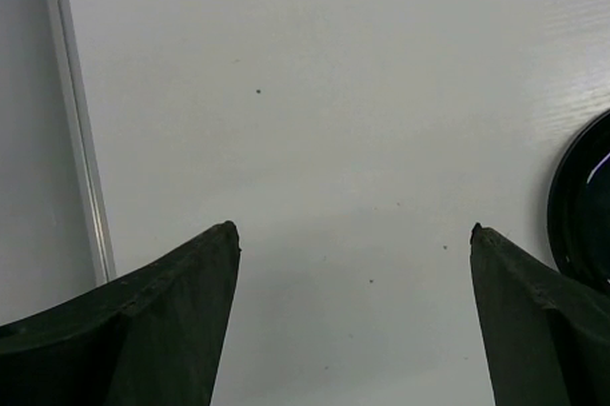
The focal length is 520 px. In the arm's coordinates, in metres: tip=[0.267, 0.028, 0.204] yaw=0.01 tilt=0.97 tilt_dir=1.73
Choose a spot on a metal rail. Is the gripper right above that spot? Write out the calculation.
Metal rail: pixel (66, 79)
Where the gripper would land: (433, 225)
Gap right in the picture ≈ -0.299 m
Gap up in the picture ≈ 0.122 m
Picture right, in the arm's axes = (cos(yaw), sin(yaw)) = (cos(0.01), sin(0.01)) = (1.000, 0.010)
Picture up, in the arm's axes = (-sin(yaw), cos(yaw)) = (-0.010, 1.000)
Move = gap right × picture right + gap up × picture up = -0.299 × (1.000, 0.010) + 0.122 × (-0.010, 1.000) = (-0.300, 0.119) m
Target = tip + move = (0.267, 0.028) + (-0.300, 0.119) = (-0.033, 0.147) m
Length of the move = √((-0.300)² + 0.119²) = 0.323 m
Lined up (within 0.02 m)? 0.323 ≥ 0.02, so no
